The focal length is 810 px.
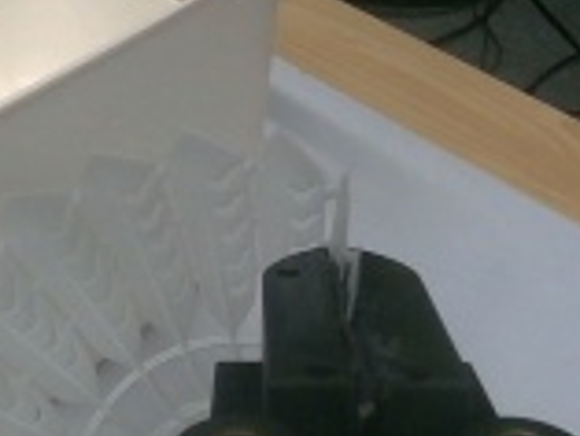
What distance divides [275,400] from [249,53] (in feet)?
0.64

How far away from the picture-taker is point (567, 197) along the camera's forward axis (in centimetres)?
42.6

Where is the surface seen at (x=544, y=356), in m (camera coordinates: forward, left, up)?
(0.329, -0.104, -0.057)

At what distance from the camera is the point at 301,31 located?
50.9 centimetres

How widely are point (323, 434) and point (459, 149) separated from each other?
38.2cm

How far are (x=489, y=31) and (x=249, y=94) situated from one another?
1.45 m

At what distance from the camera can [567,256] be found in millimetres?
367

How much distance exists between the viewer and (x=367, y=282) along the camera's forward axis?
107mm

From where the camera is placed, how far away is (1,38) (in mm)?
388

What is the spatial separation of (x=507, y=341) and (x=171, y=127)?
171 millimetres

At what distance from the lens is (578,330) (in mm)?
339

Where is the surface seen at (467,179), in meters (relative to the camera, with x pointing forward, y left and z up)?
(0.398, -0.086, 0.018)

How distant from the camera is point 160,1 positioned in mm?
334

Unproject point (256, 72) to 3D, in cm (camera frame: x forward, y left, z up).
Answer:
(27.0, 1.1, 4.8)

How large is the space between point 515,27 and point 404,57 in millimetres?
1241

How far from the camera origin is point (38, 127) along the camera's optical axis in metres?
0.20

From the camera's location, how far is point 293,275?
4.36 inches
